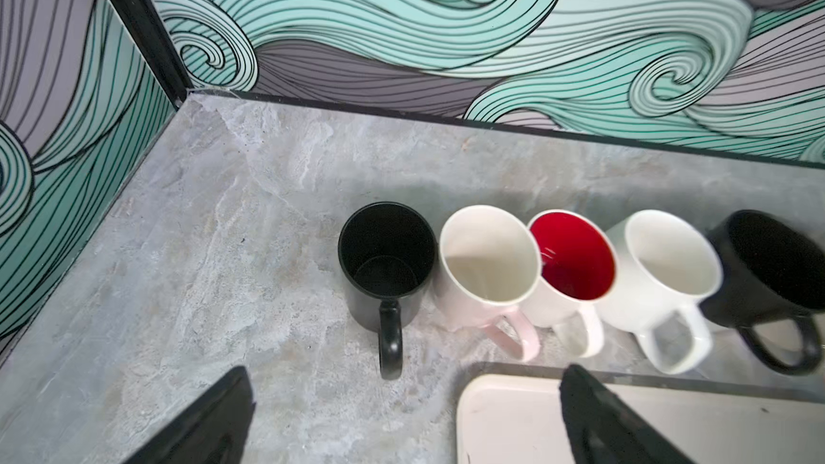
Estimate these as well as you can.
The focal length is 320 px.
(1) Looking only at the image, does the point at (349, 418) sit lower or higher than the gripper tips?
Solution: lower
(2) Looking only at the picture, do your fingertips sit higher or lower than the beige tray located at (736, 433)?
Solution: higher
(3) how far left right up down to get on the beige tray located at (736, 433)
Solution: right by 30 centimetres and down by 22 centimetres
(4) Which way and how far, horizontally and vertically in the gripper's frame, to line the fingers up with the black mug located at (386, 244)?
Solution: left by 1 centimetre and down by 10 centimetres
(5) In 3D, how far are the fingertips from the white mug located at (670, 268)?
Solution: roughly 36 centimetres
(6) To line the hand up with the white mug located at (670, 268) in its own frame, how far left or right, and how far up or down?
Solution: right by 27 centimetres and down by 12 centimetres
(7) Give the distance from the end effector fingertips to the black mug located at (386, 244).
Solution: roughly 24 centimetres
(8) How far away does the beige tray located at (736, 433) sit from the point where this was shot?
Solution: roughly 29 centimetres
